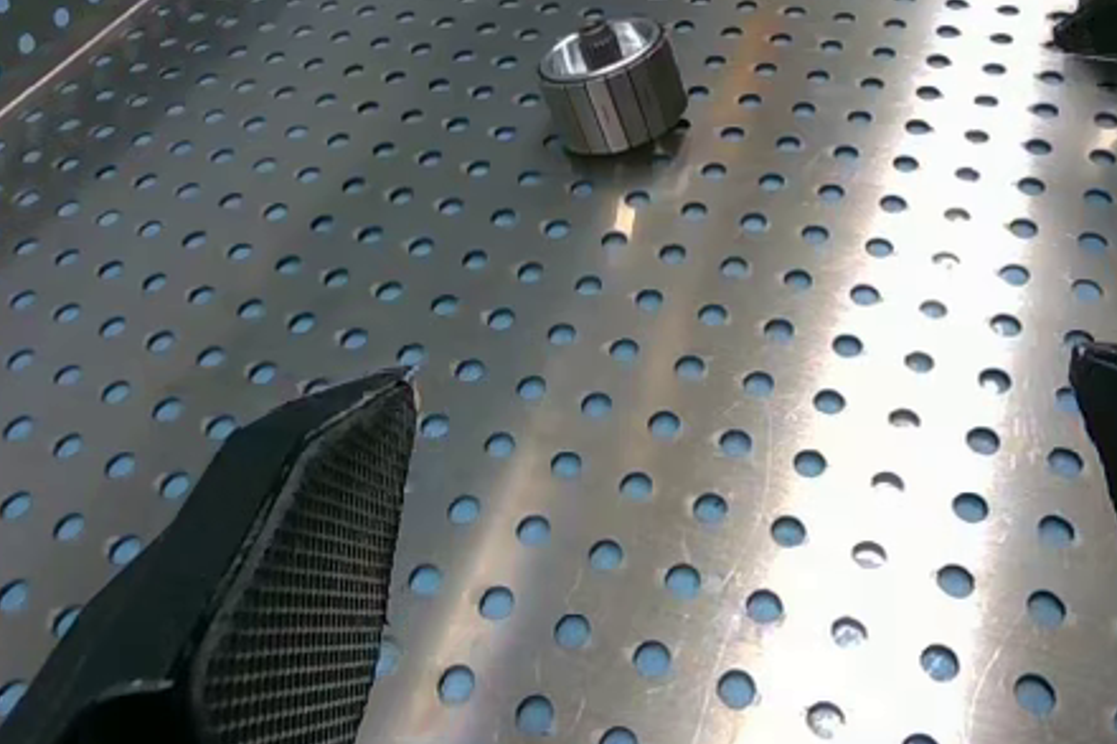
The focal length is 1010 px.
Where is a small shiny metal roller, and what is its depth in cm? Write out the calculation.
Pixel: (610, 82)
Edges: (592, 16), (630, 148)
Size in the image = sqrt((630 - 592)^2 + (148 - 16)^2) = 137 px
Actual size: about 3.5 cm
Distance = focal length * actual size / size in the image = 1010 * 3.5 / 137 = 25.8 cm
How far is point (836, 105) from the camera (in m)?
0.257
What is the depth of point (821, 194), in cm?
23.7
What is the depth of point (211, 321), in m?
0.226
